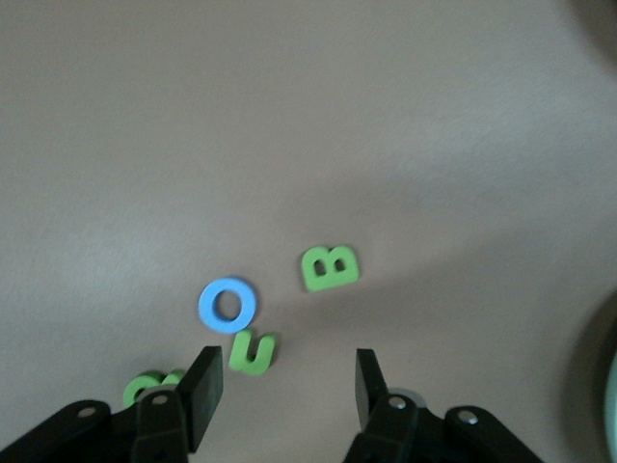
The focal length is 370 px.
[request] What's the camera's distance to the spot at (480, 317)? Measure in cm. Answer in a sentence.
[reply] From where the picture was taken, the spot at (480, 317) is about 22.8 centimeters away.
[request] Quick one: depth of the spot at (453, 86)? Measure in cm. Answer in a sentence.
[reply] In camera coordinates, the spot at (453, 86) has a depth of 22.3 centimeters.
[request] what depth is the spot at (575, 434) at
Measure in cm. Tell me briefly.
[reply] The camera depth at the spot at (575, 434) is 23.2 centimeters.
